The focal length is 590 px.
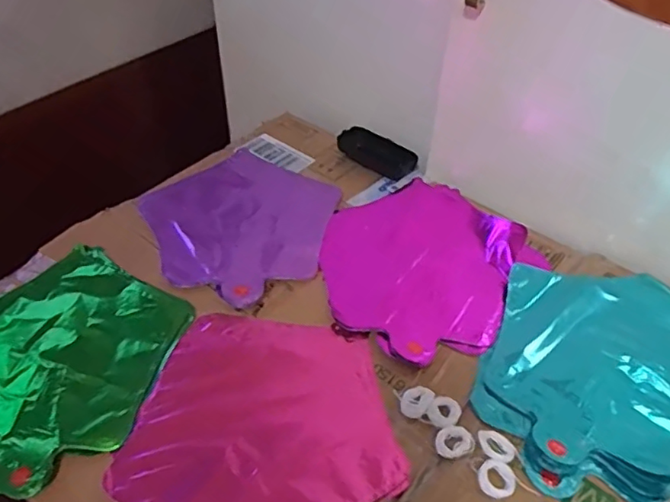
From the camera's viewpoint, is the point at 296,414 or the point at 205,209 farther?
the point at 205,209

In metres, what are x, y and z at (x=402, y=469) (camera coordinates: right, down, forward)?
(0.055, 0.180, 0.486)

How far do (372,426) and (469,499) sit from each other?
95 mm

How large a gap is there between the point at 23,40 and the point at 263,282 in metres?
0.723

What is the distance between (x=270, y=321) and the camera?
1.949ft

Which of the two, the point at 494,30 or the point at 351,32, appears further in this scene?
the point at 351,32

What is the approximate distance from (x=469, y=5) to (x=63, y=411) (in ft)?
1.834

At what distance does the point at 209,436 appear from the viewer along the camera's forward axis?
1.623 ft

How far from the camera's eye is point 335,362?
0.553 metres

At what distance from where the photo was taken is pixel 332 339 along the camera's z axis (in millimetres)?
579

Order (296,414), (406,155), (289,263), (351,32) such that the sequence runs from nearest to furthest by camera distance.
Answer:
(296,414) < (289,263) < (406,155) < (351,32)

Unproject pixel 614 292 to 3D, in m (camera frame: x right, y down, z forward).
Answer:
(0.296, 0.045, 0.644)

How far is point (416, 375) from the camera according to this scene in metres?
0.555

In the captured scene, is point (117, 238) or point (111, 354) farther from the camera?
point (117, 238)

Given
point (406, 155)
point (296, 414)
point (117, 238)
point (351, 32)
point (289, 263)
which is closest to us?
point (296, 414)

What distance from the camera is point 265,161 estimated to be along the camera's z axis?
2.641ft

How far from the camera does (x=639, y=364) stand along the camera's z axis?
563 mm

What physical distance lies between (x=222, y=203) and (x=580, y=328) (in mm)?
425

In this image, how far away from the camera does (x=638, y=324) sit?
1.954 ft

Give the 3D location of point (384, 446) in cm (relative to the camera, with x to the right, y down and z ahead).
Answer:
(4.1, 16.6, 49.7)

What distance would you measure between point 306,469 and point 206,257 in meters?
0.277

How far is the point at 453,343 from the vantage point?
579 mm

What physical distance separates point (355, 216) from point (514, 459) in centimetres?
33.2
